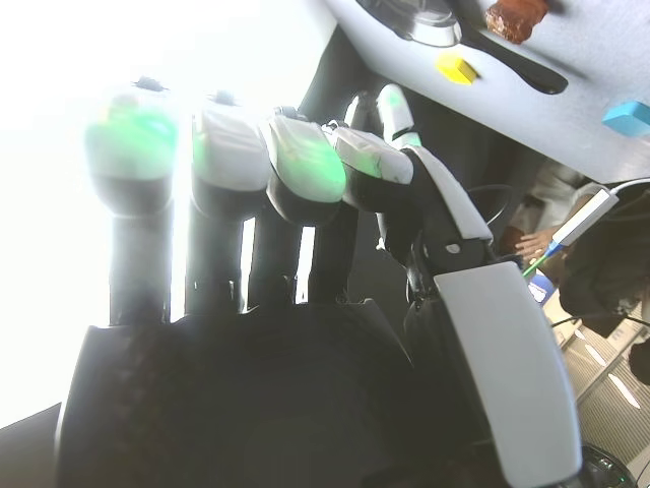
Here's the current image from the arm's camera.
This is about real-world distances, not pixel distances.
Pixel 438,20 and pixel 472,33 sit about 2 inches from each other.
Relative to the camera, pixel 408,20 sits at a depth of 16 inches.
The depth gap between pixel 438,20 and the farther pixel 470,65 is 4 inches.
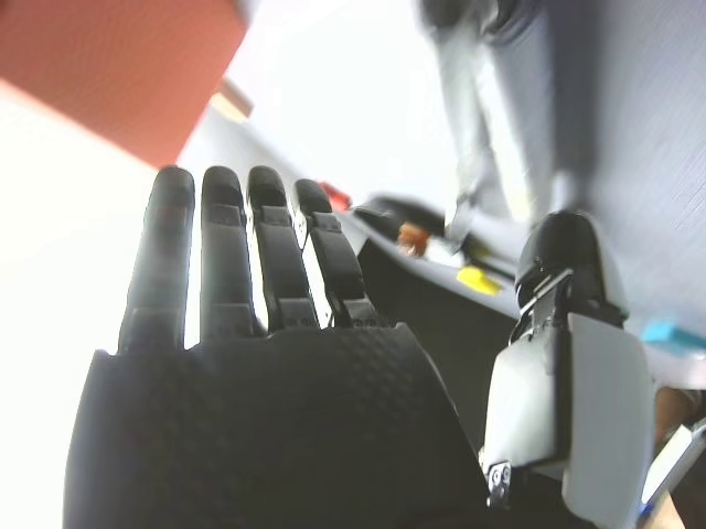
Pixel 531,202 and pixel 643,328 sit about 10 inches from each other.
Relative to the camera, pixel 424,74 sits at a depth of 7 inches.
